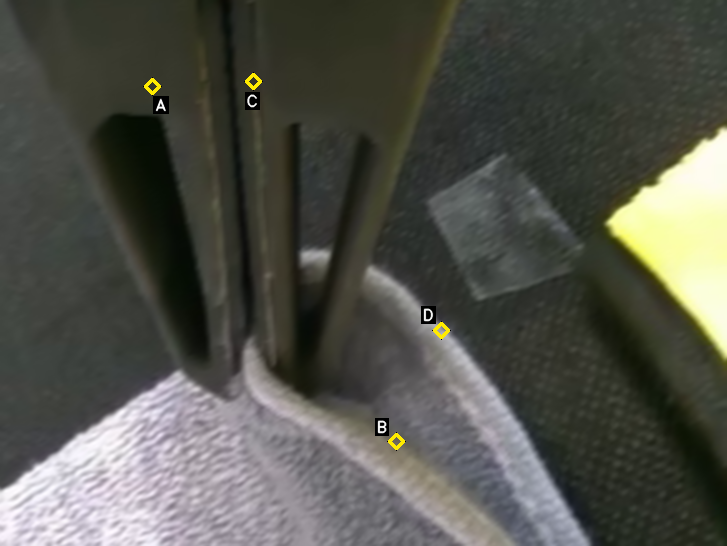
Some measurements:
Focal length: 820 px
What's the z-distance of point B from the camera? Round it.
approximately 13 centimeters
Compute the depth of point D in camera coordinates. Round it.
approximately 14 centimeters
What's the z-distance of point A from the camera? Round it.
approximately 9 centimeters
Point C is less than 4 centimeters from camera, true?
no
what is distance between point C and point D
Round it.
approximately 7 centimeters
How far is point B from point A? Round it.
approximately 7 centimeters
